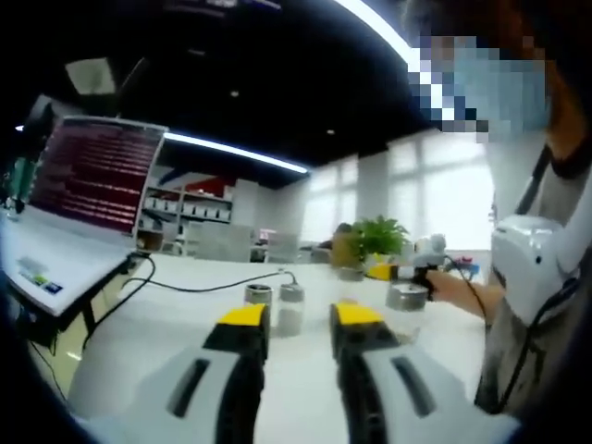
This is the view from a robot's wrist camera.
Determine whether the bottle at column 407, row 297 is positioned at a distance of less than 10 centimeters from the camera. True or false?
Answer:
False
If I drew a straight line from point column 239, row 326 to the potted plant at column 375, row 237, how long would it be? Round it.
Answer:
112 centimeters
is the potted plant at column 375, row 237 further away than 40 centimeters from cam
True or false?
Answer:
True
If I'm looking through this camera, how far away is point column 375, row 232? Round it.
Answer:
111 centimeters
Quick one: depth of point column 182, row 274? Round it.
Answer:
59 centimeters
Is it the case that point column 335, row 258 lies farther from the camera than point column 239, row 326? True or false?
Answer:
True
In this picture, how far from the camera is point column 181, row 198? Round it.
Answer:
434 centimeters
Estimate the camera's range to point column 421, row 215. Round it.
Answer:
236 centimeters
